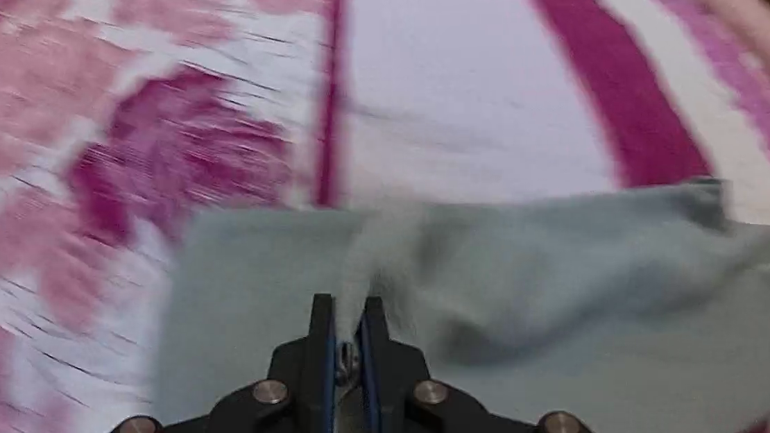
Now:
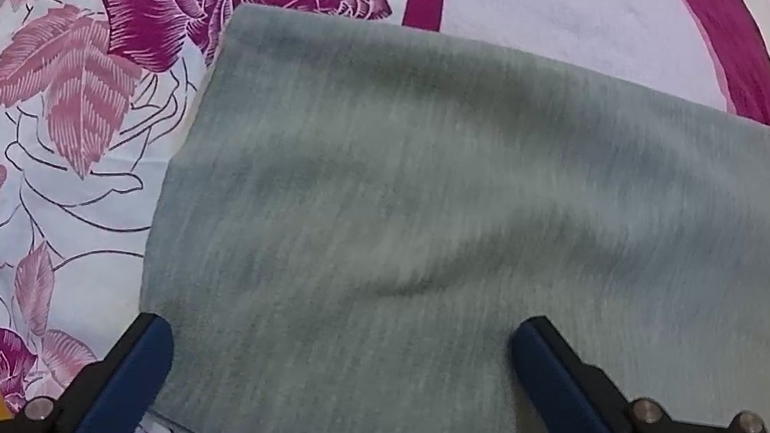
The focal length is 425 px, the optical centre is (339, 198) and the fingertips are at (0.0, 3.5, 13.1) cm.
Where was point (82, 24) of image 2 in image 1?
[51, 207]
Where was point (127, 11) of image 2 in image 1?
[86, 193]
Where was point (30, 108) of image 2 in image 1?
[23, 283]
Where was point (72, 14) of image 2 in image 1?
[40, 195]
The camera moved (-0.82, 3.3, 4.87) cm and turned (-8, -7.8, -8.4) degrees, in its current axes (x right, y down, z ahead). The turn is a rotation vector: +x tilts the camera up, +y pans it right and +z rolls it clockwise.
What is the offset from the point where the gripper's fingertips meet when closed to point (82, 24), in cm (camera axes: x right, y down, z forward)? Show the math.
Match in image 1: (51, 207)
Lens distortion: too large to triangulate
Estimated depth ≈ 14.6 cm
Right of the camera ≈ -11.0 cm
Down from the camera ≈ -7.4 cm
From the fingertips = (right, down, depth) - fingertips = (-11.0, -7.4, 14.6) - (0.0, 3.5, 13.1) = (-11.0, -10.9, 1.5) cm
Between the fingers? no
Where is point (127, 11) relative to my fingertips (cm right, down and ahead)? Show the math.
Match in image 1: (86, 193)
Lens distortion: too large to triangulate
Estimated depth ≈ 15.0 cm
Right of the camera ≈ -8.9 cm
Down from the camera ≈ -7.8 cm
From the fingertips = (right, down, depth) - fingertips = (-8.9, -7.8, 15.0) - (0.0, 3.5, 13.1) = (-8.9, -11.3, 1.9) cm
Between the fingers? no
